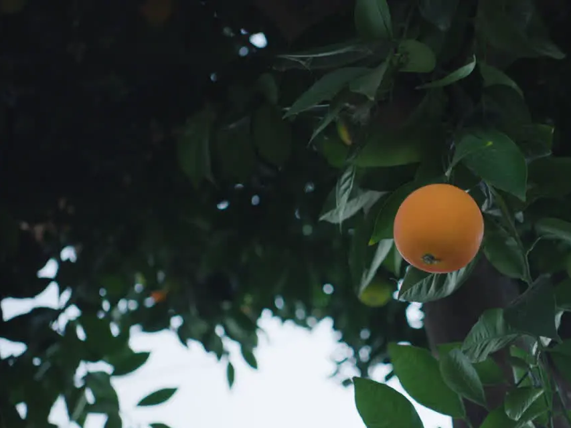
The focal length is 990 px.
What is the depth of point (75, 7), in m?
1.404
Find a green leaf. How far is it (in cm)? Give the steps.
Position in the image: (333, 55)
Endpoints: (274, 64), (391, 45)
Apparent span = √((391 - 274)² + (64 - 45)²) = 119 px
Actual span ≈ 9.7 cm
Depth = focal length · actual span / apparent span = 990 · 9.7 / 119 = 80.7 cm
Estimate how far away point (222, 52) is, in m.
1.267
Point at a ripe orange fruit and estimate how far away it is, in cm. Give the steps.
Position in the image: (438, 229)
Endpoints: (395, 245), (481, 212)
Apparent span = √((481 - 395)² + (245 - 212)²) = 92 px
Actual span ≈ 6.8 cm
Depth = focal length · actual span / apparent span = 990 · 6.8 / 92 = 73.2 cm
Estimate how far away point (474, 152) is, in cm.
74.7
